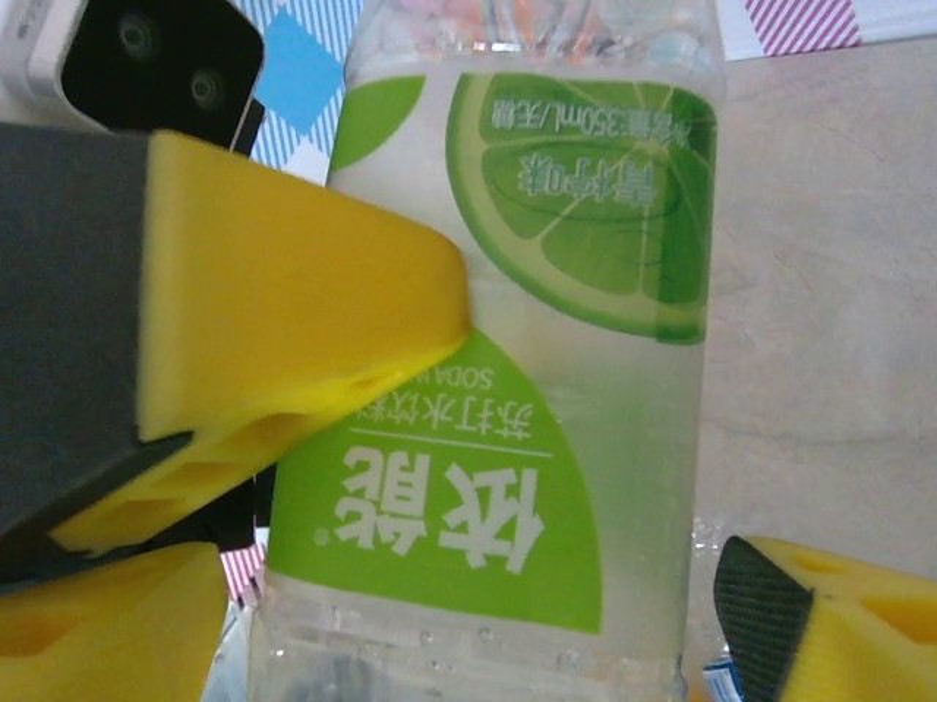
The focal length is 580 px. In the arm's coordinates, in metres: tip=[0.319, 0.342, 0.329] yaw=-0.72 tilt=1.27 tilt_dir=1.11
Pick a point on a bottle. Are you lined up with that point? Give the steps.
Bottle: at (479, 537)
Going straight down, the gripper lands at: (470, 569)
Offset right in the image ≈ 0.018 m
Offset up in the image ≈ -0.005 m, after correcting for the viewing angle (in raw pixels, the point is above the landing spot)
Image right, in the arm's axes = (cos(yaw), sin(yaw)) = (cos(-0.72), sin(-0.72)) = (0.752, -0.659)
Image up, in the arm's axes = (-sin(yaw), cos(yaw)) = (0.659, 0.752)
Move = offset right × image right + offset up × image up = 0.018 × (0.752, -0.659) + (-0.005) × (0.659, 0.752) = (0.010, -0.016) m
Target = tip + move = (0.319, 0.342) + (0.010, -0.016) = (0.329, 0.326) m
Length of the move = √(0.010² + (-0.016)²) = 0.019 m
Lined up (within 0.02 m)? 0.019 < 0.02, so yes
